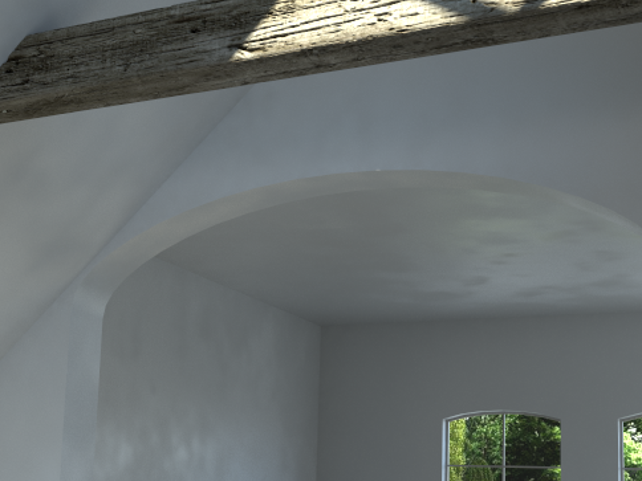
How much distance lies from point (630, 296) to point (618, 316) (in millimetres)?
678

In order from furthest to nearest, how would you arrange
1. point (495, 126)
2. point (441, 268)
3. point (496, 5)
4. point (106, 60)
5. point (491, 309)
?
1. point (491, 309)
2. point (441, 268)
3. point (495, 126)
4. point (106, 60)
5. point (496, 5)

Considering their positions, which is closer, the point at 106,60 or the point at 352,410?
the point at 106,60

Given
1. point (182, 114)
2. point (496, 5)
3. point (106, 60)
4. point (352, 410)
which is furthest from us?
point (352, 410)

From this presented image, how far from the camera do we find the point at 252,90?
16.9 feet

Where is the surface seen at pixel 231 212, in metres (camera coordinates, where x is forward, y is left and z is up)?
(5.29, 0.40, 0.12)

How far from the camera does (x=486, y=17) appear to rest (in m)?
3.41

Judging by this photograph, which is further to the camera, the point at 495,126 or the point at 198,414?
the point at 198,414

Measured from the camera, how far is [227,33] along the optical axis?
147 inches

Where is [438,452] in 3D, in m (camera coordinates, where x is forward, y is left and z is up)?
(9.78, -0.97, -1.76)

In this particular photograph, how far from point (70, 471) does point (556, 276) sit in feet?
13.7

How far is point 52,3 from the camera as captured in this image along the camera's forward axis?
407 cm

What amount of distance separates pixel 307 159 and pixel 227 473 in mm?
4289

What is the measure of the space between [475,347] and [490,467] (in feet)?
3.23

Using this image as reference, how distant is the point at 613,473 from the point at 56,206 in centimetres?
582

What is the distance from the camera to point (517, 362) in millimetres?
9704

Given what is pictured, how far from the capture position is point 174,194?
521 centimetres

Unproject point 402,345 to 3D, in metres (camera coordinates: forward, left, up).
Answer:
(10.12, -0.69, -0.90)

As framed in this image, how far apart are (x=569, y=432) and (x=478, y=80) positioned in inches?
209

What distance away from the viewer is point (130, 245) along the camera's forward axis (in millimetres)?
5293

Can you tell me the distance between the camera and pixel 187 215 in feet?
17.1

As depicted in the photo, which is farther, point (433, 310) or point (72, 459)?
point (433, 310)

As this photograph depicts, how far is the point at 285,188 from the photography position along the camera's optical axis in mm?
5083
